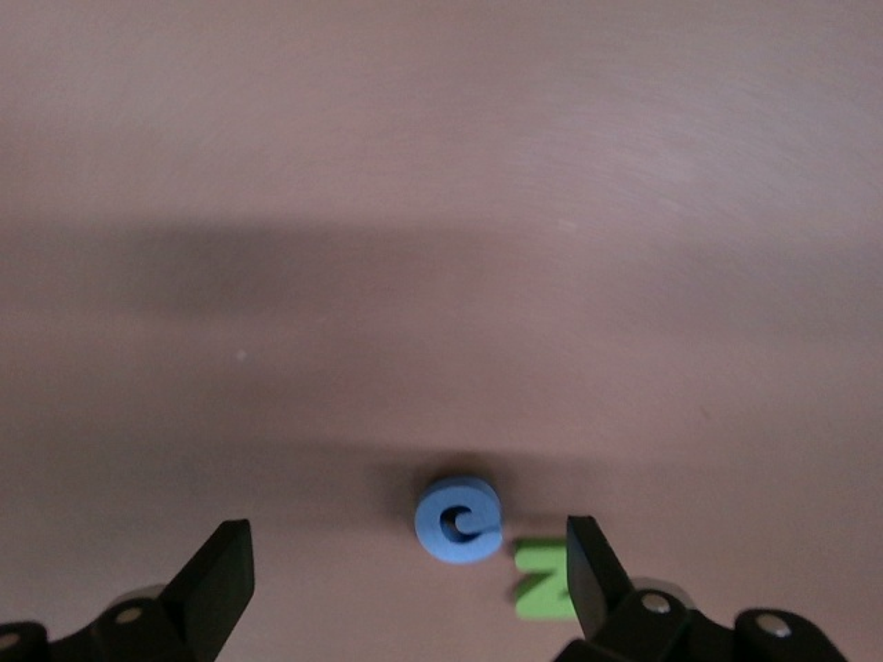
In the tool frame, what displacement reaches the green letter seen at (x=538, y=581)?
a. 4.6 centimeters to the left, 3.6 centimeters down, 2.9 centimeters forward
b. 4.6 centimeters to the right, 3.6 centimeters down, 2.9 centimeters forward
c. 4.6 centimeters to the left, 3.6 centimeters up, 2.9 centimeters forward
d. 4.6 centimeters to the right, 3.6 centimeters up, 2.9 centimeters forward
b
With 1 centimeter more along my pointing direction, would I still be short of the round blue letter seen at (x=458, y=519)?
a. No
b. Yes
b
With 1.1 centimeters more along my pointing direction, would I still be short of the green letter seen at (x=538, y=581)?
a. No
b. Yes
b
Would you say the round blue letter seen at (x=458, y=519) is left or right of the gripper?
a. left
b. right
b
